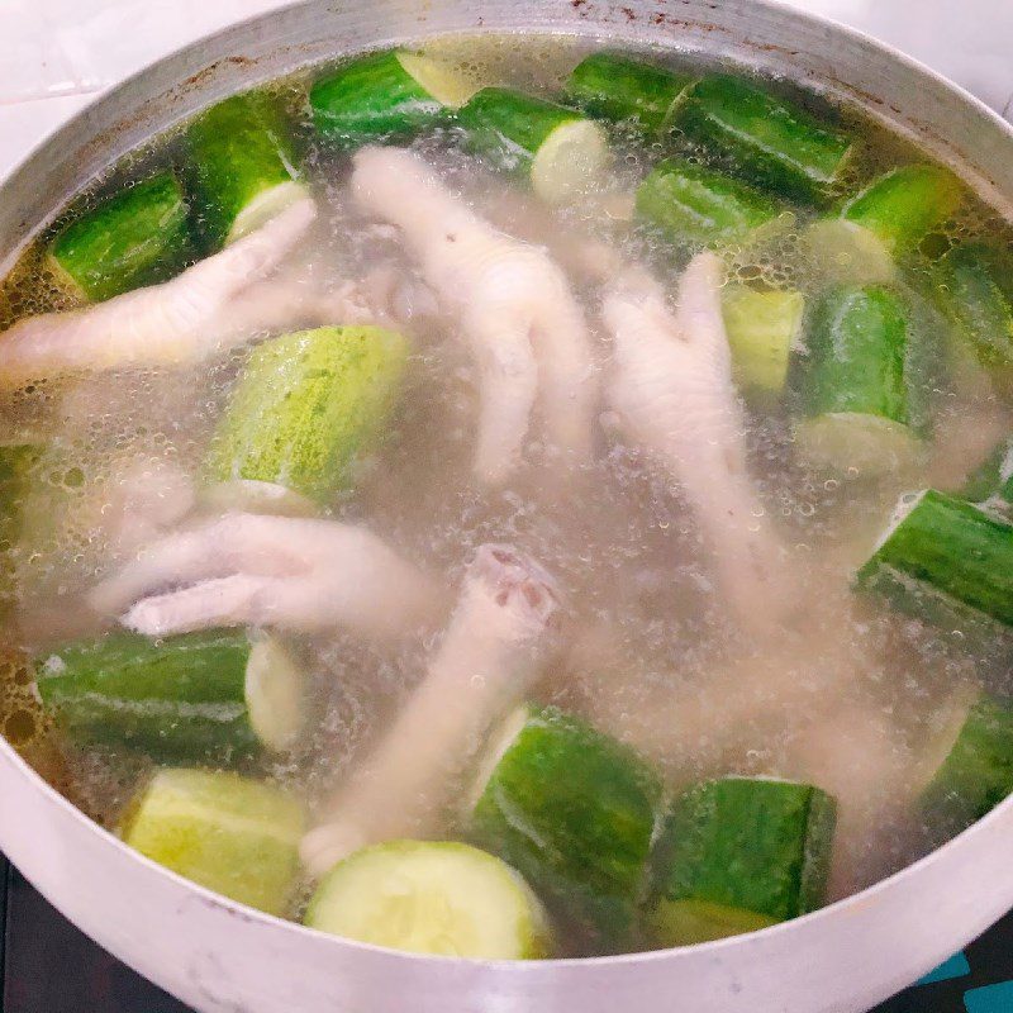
Estimate how far from the lens the cut cucumber end at x=431, y=902 is. Tell me briefly.
Answer:
Depth: 0.342 metres.
Now find how far the cucumber chunk at x=176, y=694 is from the cut cucumber end at x=431, y=902. Tell me briefly.
Answer:
About 0.077 metres apart.
Work out how far the spot at pixel x=347, y=438 is from the green cucumber skin at x=574, y=822. Tell me briefly.
Answer:
About 0.118 metres.
What distance separates the cucumber chunk at x=176, y=694 from the camera? Tell me briefly.
Answer:
It's about 0.372 metres away.
Find the distance between the spot at pixel x=134, y=234 and the spot at pixel x=743, y=869. Tell me briefly.
Answer:
I get 0.240 metres.
closer to camera: the spot at pixel x=343, y=824 or the spot at pixel x=134, y=234? Tell me briefly.
Answer:
Looks like the spot at pixel x=343, y=824.
How far into the scene is the green cucumber skin at x=574, y=822, counting from the camera? Tell me briefly.
Answer:
0.356 metres, roughly.
